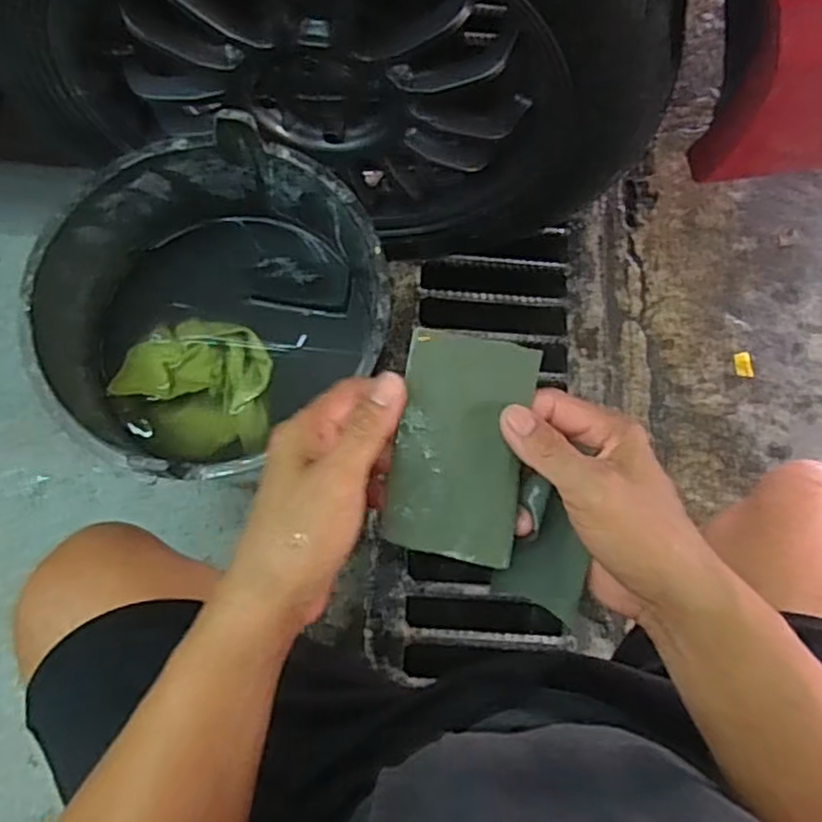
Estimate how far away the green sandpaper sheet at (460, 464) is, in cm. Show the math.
Endpoints: (480, 336), (442, 556)
Real size ≈ 12.0 cm
Size in pixels = √((480 - 442)² + (556 - 336)²) = 223 px
Focal length ≈ 690 px
Distance = focal length × real size / size in pixels = 690 × 12.0 / 223 = 37.1 cm
